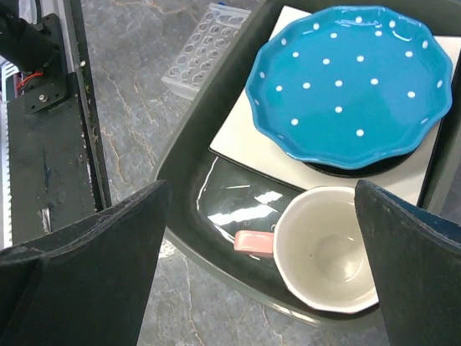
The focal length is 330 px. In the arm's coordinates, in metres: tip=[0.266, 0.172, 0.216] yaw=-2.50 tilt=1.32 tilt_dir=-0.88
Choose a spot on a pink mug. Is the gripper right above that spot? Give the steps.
Pink mug: at (327, 257)
Spot straight below the gripper: (288, 232)
Offset right in the image ≈ 0.025 m
Offset up in the image ≈ -0.007 m
Image right, in the arm's axes = (cos(yaw), sin(yaw)) = (cos(-2.50), sin(-2.50)) = (-0.801, -0.598)
Image up, in the arm's axes = (-sin(yaw), cos(yaw)) = (0.598, -0.801)
Move = offset right * image right + offset up * image up = 0.025 * (-0.801, -0.598) + (-0.007) * (0.598, -0.801) = (-0.024, -0.009) m
Goal = tip + move = (0.266, 0.172) + (-0.024, -0.009) = (0.242, 0.163) m
Distance to move = sqrt((-0.024)^2 + (-0.009)^2) = 0.026 m
Lined up (within 0.02 m)? 0.026 >= 0.02, so no
